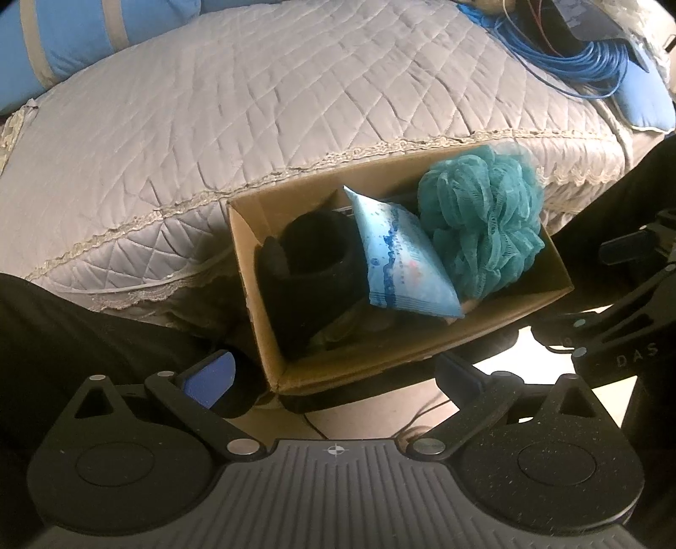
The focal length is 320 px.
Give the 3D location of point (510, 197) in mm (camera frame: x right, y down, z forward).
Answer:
(113, -55, 175)

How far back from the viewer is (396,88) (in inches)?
13.42

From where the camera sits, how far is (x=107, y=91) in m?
0.367

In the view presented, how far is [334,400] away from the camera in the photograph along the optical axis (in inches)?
12.73

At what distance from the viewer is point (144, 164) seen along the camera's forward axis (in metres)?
0.291

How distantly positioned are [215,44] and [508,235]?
54.9cm

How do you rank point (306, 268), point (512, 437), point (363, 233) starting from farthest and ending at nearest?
point (306, 268)
point (363, 233)
point (512, 437)

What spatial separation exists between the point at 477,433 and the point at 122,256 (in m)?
0.357

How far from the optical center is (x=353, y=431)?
21.44 inches

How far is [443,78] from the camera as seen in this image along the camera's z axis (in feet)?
1.166

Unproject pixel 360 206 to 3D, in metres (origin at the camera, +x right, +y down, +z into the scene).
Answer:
(0.020, -0.058, 0.237)

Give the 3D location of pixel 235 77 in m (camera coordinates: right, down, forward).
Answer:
(-0.138, -0.285, 0.354)

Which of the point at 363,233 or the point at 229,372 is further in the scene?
the point at 363,233

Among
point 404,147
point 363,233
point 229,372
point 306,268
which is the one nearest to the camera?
point 229,372

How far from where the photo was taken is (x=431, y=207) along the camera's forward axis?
23.1 cm

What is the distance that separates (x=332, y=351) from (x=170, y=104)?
1.242 feet

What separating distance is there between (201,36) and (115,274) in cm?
47.9

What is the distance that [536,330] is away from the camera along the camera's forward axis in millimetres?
162

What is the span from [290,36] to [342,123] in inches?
10.94

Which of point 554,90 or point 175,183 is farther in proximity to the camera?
point 554,90

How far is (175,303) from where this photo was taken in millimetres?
370

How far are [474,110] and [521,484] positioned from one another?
0.426 m

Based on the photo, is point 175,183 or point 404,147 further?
point 404,147
